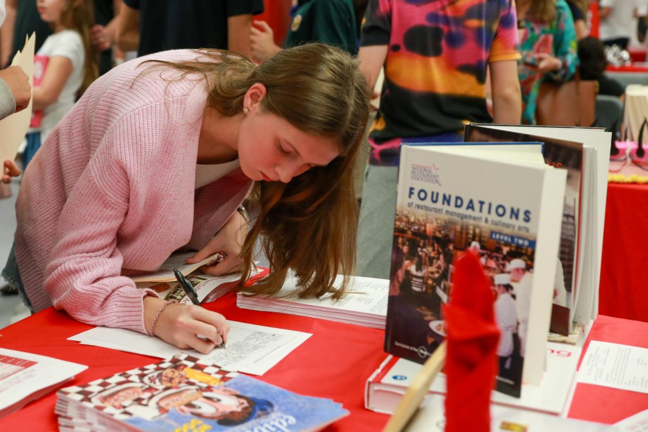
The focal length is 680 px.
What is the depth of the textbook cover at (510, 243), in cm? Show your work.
Edges: (528, 142), (505, 395)
Physical size ~ 31.2 cm
Size in the image = sqrt((528 - 505)**2 + (395 - 142)**2) = 254 px
Distance = focal length * physical size / size in the image = 680 * 31.2 / 254 = 83.5 cm
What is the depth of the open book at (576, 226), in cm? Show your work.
Edges: (552, 126), (552, 333)
Physical size ~ 31.3 cm
Size in the image = 333 - 126 = 207 px
Distance = focal length * physical size / size in the image = 680 * 31.3 / 207 = 102.8 cm
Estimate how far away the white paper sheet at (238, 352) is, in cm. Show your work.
Edges: (68, 338), (310, 333)
Physical size ~ 36.8 cm
Size in the image = sqrt((310 - 68)**2 + (338 - 333)**2) = 242 px
Distance = focal length * physical size / size in the image = 680 * 36.8 / 242 = 103.4 cm
